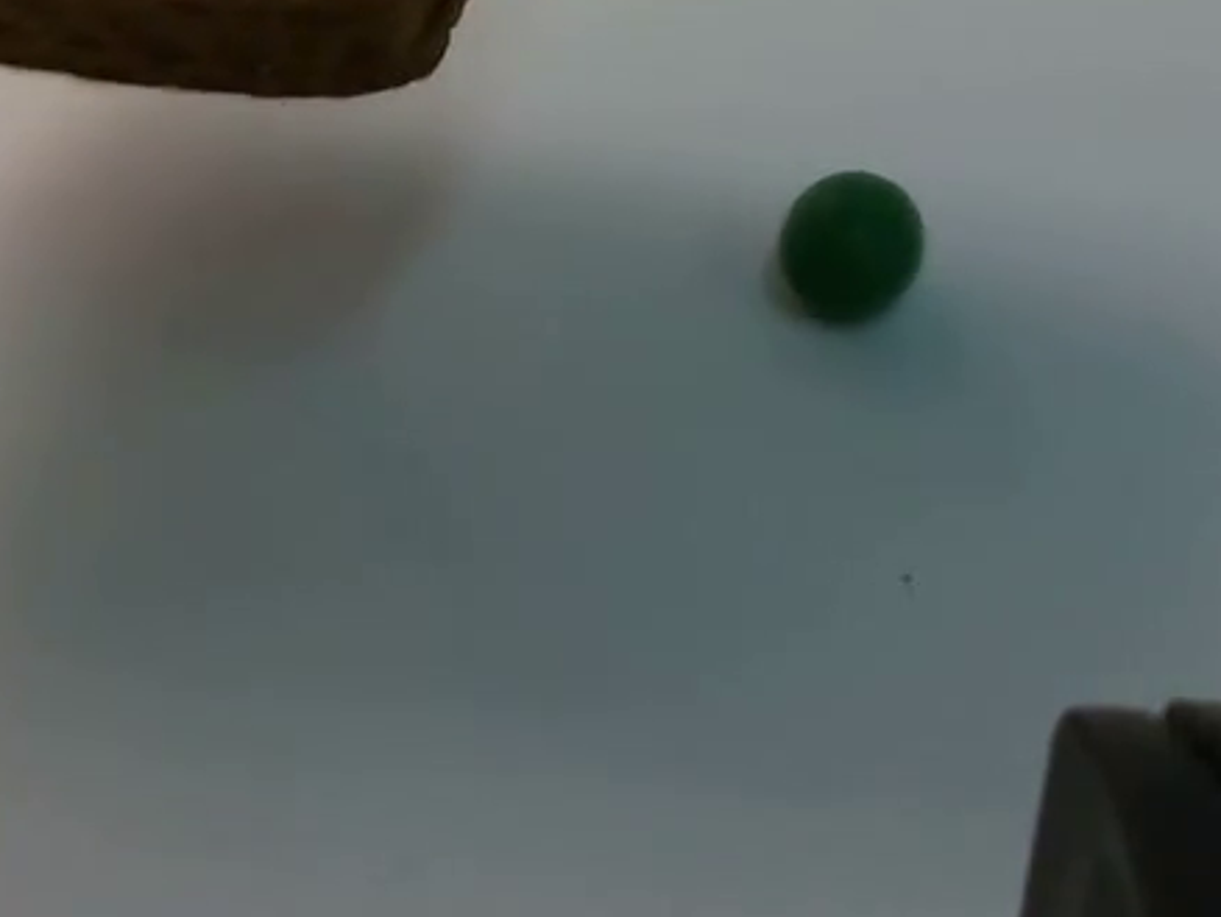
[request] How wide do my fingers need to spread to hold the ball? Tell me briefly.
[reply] Something like 4.3 cm.
